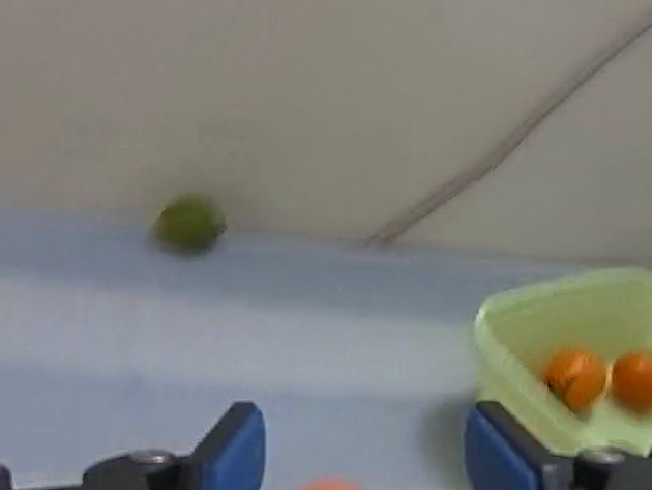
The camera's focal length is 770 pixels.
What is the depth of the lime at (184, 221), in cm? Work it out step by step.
True size ≈ 3.3 cm
Endpoints: (167, 204), (212, 249)
Apparent size = √((212 - 167)² + (249 - 204)²) = 64 px
Depth = focal length · true size / apparent size = 770 · 3.3 / 64 = 39.7 cm
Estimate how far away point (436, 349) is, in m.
0.383
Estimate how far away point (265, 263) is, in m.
0.405
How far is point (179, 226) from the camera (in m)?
0.389
